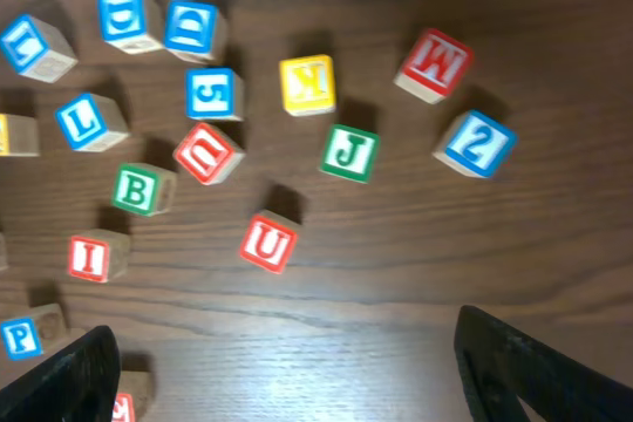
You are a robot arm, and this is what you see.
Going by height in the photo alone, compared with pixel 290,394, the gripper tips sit higher.
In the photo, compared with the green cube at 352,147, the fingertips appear lower.
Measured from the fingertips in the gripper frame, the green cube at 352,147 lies 4.6 centimeters to the right, 1.0 centimeters up and 15.3 centimeters forward.
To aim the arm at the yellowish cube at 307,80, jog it 1.9 centimeters to the right and 4.7 centimeters up.
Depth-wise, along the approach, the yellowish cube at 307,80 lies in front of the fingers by 17.0 centimeters.
